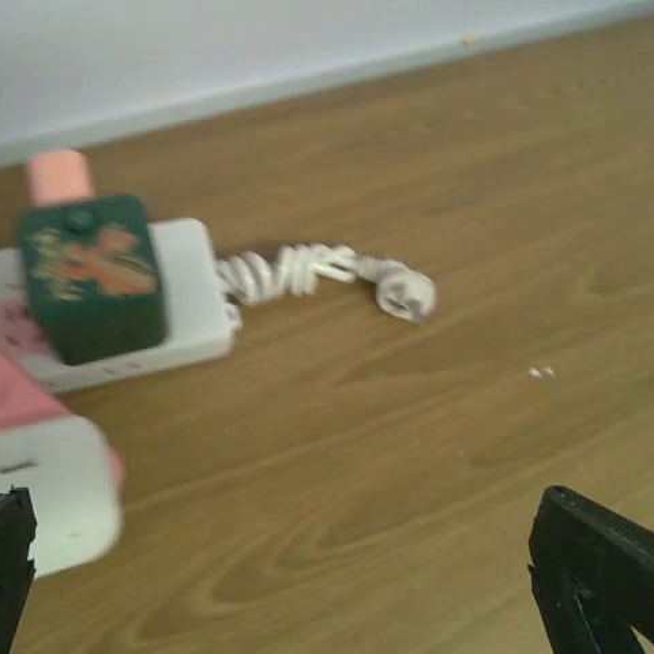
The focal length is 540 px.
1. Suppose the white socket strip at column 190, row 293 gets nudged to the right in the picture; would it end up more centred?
yes
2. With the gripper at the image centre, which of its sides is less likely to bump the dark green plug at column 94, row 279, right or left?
right
